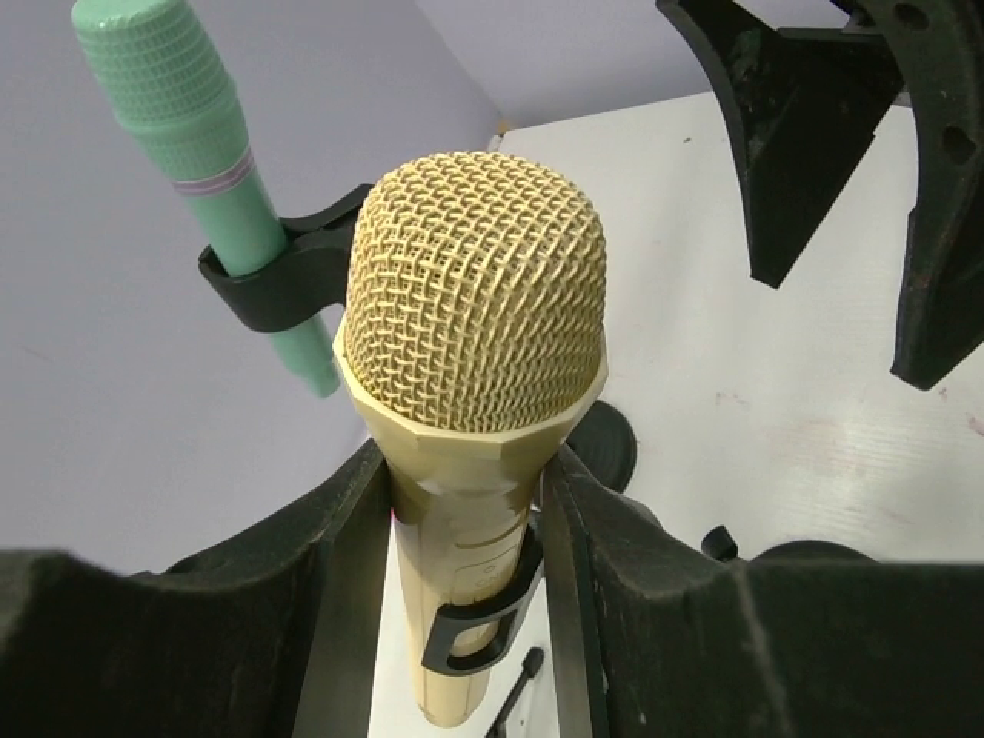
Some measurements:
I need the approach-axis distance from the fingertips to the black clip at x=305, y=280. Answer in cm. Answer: 14.6cm
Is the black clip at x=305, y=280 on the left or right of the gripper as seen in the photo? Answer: left
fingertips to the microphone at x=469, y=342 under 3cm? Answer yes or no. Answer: no
